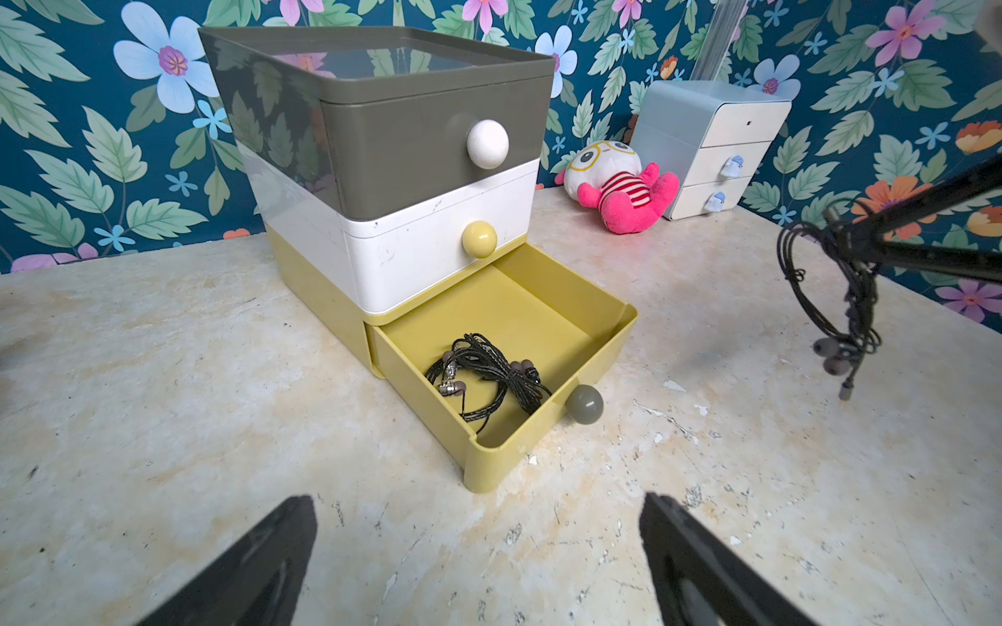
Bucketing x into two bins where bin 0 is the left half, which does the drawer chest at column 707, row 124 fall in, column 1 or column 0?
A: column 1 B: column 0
A
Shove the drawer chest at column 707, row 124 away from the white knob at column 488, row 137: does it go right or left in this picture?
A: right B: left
A
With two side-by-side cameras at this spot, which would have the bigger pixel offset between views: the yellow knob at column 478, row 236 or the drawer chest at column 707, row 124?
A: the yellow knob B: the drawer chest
A
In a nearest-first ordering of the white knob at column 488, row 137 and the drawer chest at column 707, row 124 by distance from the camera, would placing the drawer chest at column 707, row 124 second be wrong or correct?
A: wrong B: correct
B
